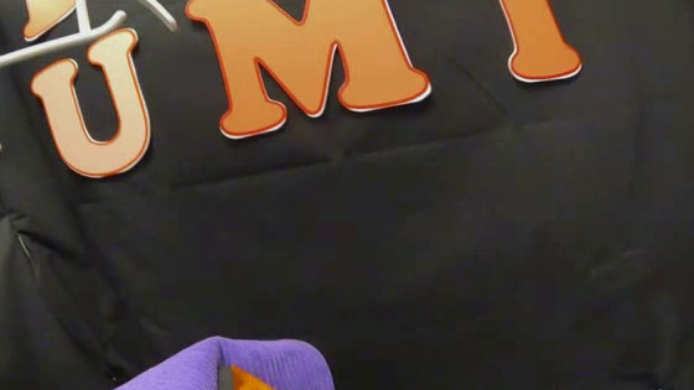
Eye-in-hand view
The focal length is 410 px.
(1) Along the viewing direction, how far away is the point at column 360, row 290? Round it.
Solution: 77 centimetres
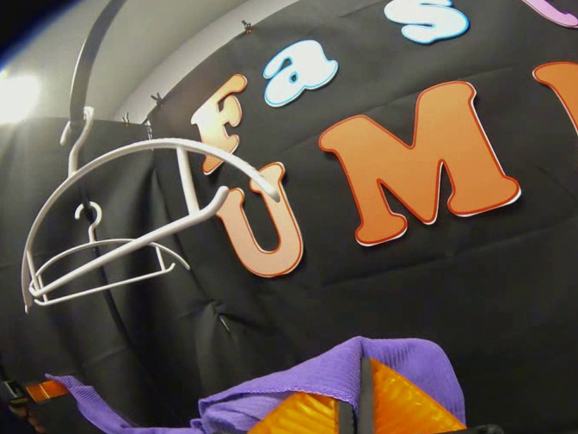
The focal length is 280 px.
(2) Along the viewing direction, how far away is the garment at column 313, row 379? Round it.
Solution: 10 centimetres
